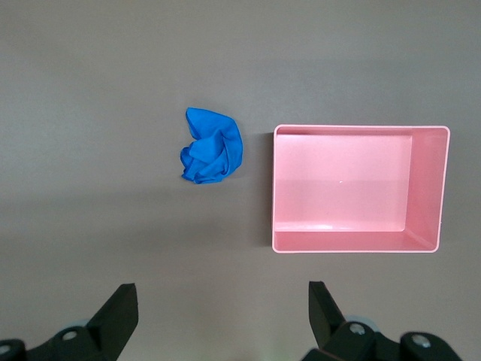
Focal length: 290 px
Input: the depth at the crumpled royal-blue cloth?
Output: Its depth is about 59.4 cm.
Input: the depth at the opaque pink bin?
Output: Its depth is about 59.0 cm.
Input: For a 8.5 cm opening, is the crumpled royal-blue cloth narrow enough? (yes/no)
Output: no
